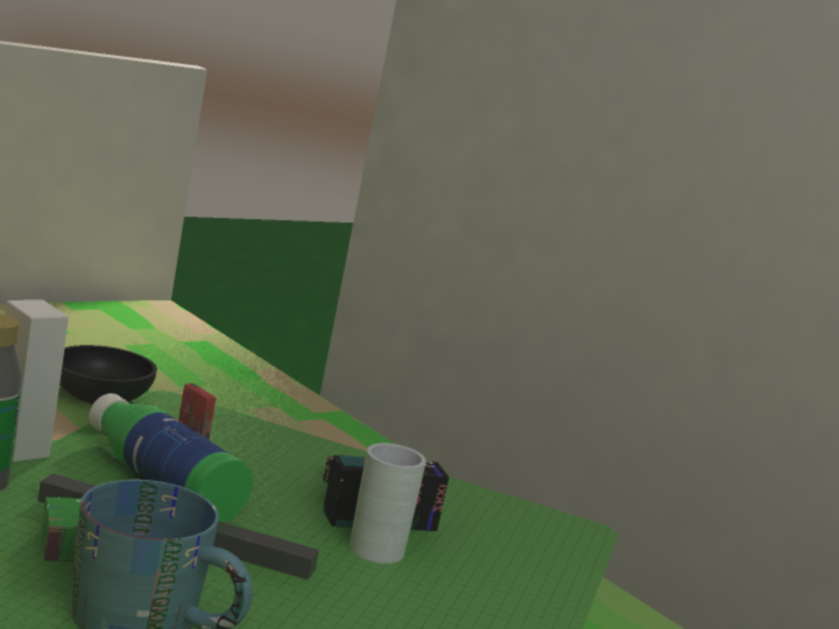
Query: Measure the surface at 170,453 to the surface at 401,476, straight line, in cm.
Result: 16.4
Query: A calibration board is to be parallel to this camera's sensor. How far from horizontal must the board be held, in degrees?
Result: 75
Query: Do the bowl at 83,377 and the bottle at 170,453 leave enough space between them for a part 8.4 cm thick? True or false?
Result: False.
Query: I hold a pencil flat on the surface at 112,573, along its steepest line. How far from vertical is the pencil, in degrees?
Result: 3
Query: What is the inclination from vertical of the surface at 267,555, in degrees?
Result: 0
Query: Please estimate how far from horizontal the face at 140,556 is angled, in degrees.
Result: 89
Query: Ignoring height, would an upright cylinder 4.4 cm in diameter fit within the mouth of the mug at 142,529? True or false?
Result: True.
